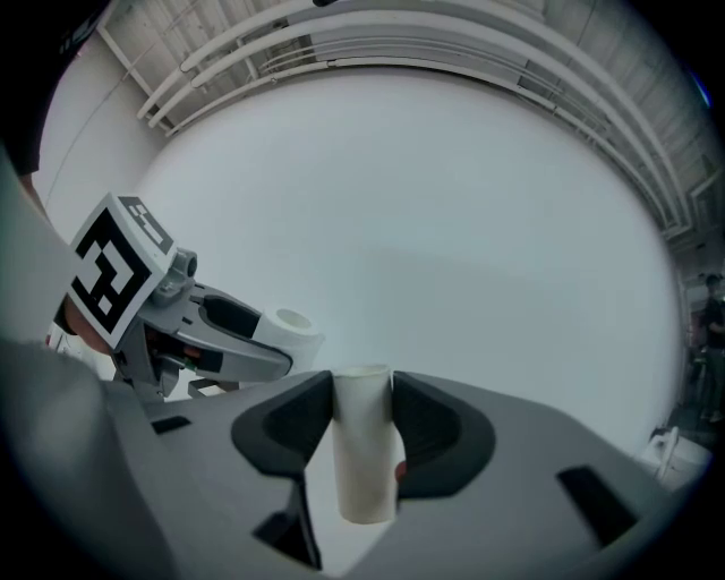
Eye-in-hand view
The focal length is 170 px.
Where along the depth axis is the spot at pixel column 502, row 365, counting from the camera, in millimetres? Roughly 223 millimetres.
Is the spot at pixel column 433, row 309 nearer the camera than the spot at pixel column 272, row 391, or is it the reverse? The spot at pixel column 272, row 391 is closer to the camera.
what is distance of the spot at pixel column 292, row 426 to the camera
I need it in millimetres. Close to 62 millimetres.
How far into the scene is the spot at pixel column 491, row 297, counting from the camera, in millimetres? Somewhere near 251 millimetres.
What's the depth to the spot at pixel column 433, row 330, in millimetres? 249 millimetres, roughly.
